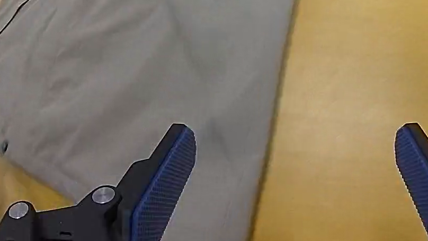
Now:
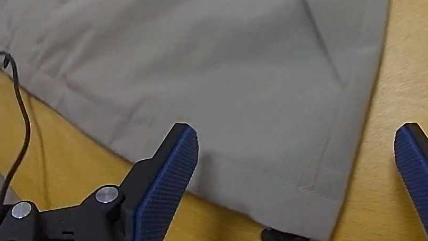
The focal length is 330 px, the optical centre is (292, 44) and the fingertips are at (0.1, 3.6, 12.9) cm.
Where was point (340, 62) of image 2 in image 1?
[238, 165]
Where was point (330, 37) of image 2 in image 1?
[233, 147]
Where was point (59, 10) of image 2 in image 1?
[45, 109]
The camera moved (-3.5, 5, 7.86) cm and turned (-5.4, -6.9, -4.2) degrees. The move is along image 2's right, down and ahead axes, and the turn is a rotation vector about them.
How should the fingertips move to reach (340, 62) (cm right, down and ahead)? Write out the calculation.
In image 1: (238, 165)
Lens distortion: too large to triangulate
Estimated depth ≈ 14.3 cm
Right of the camera = (x - centre x) × depth / focal length = (340 - 292) × 14.3 / 330 = 2.1 cm
Down from the camera = (y - centre y) × depth / focal length = (62 - 44) × 14.3 / 330 = 0.8 cm
From the fingertips = (right, down, depth) - fingertips = (2.1, 0.8, 14.3) - (0.1, 3.6, 12.9) = (2.0, -2.8, 1.4) cm
Between the fingers? no
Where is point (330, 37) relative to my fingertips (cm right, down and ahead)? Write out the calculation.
In image 1: (233, 147)
Lens distortion: small
Without the rotation = (233, 147) rotated by (5.4, 6.9, 4.2) degrees = (268, 110)
Disparity in y = 110 - 37 = 73 px
Pixels from centre = 110 - 44 = 66 px
Depth = (focal length × move down - pixels from centre × move ahead) / disparity = (330 × 5 - 66 × 7.86) / 73 = (1650 - 518.76) / 73 = 1131.24 / 73 = 15.5 cm
Right of the camera = (x - centre x) × depth / focal length = (330 - 292) × 15.5 / 330 = 1.8 cm
Down from the camera = (y - centre y) × depth / focal length = (37 - 44) × 15.5 / 330 = -0.3 cm
From the fingertips = (right, down, depth) - fingertips = (1.8, -0.3, 15.5) - (0.1, 3.6, 12.9) = (1.7, -3.9, 2.6) cm
Between the fingers? no
